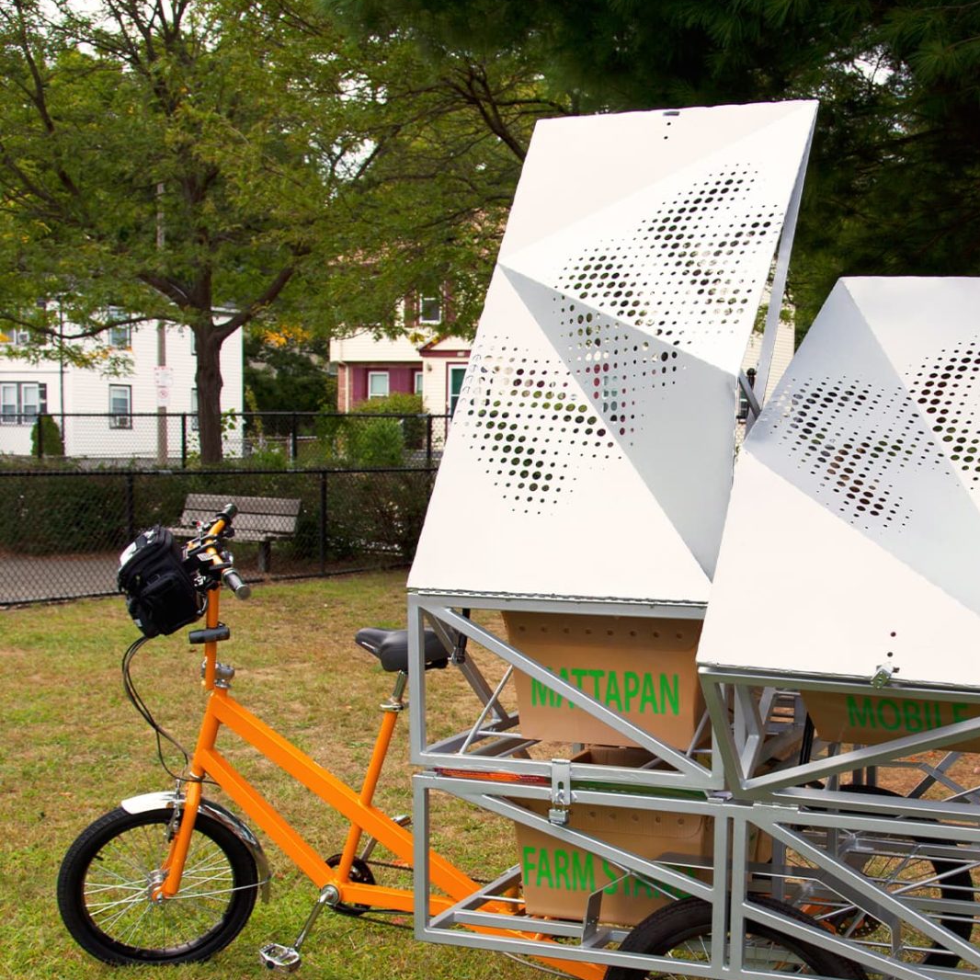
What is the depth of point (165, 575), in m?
3.979
